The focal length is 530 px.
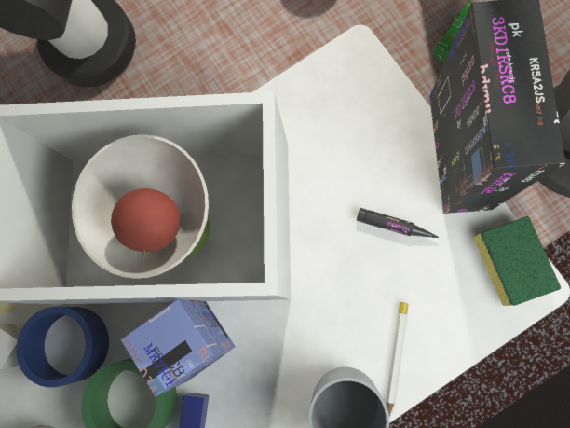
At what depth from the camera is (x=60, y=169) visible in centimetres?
67.8

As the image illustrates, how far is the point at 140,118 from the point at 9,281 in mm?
220

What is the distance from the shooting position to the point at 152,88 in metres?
0.727

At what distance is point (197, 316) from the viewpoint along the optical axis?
0.575m

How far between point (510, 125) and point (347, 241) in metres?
0.262

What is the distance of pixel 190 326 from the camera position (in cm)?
53.7

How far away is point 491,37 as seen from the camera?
0.475 metres

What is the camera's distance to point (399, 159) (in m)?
0.679

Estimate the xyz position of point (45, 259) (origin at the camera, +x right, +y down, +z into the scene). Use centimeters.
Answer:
(-28.5, 5.4, 63.6)

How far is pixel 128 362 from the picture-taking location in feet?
2.015

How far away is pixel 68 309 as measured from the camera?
0.632 m

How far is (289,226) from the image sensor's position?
0.669 metres

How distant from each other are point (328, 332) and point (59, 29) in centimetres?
46.6

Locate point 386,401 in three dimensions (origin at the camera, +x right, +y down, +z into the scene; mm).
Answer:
(118, 219, 622)

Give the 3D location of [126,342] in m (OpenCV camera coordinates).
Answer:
(-0.160, 0.130, 0.540)
